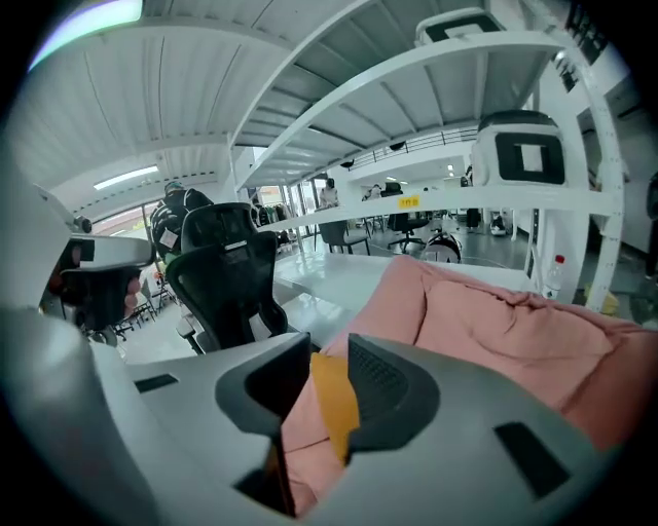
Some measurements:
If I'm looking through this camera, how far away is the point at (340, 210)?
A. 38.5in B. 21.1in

B

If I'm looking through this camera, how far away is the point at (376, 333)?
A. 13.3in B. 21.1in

A

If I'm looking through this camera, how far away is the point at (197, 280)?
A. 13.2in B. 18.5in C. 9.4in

B

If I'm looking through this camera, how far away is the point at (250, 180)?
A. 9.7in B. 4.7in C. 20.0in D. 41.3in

D

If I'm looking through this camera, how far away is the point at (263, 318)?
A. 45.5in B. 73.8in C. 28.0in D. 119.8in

C

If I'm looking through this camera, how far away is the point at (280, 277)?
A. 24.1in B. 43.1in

B

